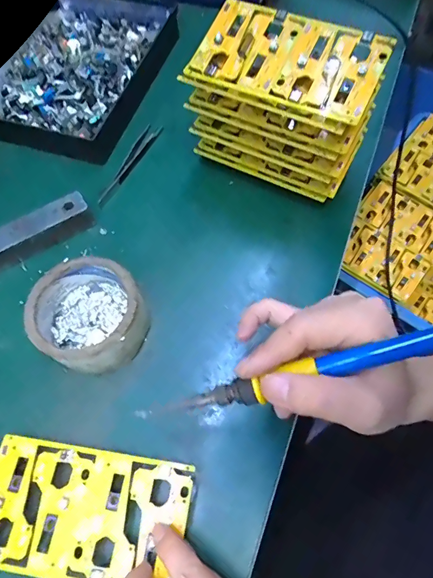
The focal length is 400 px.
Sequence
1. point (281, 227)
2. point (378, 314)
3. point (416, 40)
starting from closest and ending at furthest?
1. point (378, 314)
2. point (281, 227)
3. point (416, 40)

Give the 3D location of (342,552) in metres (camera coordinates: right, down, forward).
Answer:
(0.097, 0.203, 0.299)

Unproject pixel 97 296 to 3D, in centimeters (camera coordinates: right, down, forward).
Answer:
(-10.1, 0.7, 34.2)

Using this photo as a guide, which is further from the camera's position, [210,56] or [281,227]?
[281,227]

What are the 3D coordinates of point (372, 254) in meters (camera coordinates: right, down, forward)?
(0.242, -0.053, 0.613)

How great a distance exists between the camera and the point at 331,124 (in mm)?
293

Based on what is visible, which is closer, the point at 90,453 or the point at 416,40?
the point at 90,453

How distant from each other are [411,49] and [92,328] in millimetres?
2389

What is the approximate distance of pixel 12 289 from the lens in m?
0.367

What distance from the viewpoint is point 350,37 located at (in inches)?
12.11

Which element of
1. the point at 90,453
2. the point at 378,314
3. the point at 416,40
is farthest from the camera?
the point at 416,40

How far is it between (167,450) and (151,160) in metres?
0.285

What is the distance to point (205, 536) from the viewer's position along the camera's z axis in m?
0.273

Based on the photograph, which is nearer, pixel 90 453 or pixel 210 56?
pixel 90 453

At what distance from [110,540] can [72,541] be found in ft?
0.083

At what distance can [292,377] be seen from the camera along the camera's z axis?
0.219 m

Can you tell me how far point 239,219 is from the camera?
37.6 cm

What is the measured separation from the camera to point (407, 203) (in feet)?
2.080

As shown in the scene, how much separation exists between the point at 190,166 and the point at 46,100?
17.8 cm

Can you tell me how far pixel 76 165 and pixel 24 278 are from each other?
135mm

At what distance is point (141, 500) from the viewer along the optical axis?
0.266 meters

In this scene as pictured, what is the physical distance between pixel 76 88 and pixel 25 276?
0.213 meters

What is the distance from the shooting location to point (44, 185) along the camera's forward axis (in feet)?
1.375
